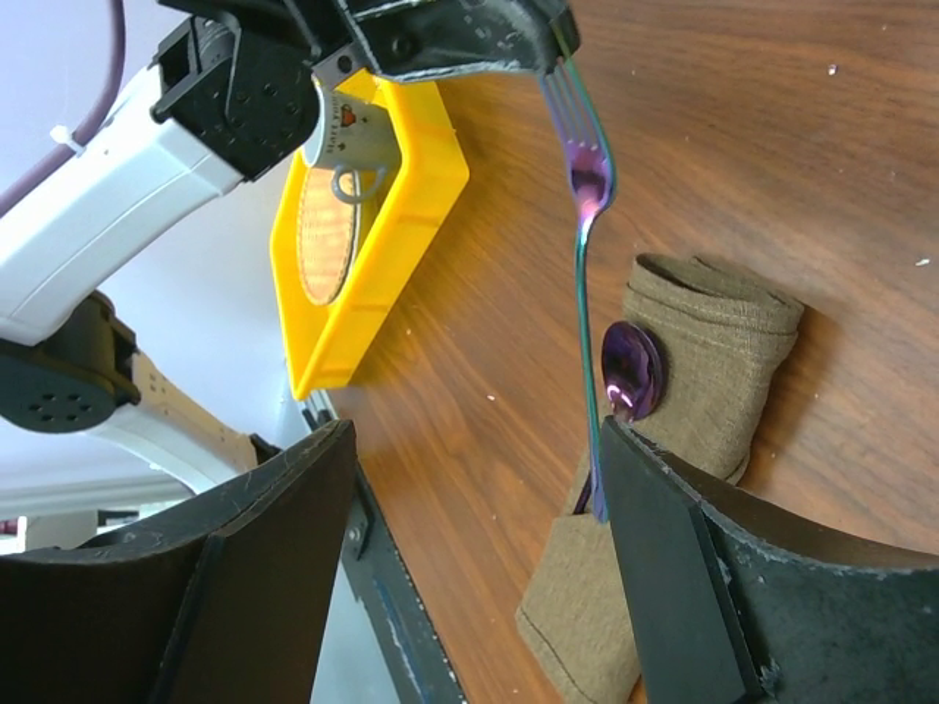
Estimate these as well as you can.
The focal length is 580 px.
does the blue fork fall within 2 inches of gripper tips
Answer yes or no.
=> no
Does the narrow olive-brown cloth case at column 719, row 321 lie left or right of the jaws?
=> right
The narrow olive-brown cloth case at column 719, row 321: still ahead of the fingertips after they advance 5 inches in the direction they face? Answer yes or no.
=> no
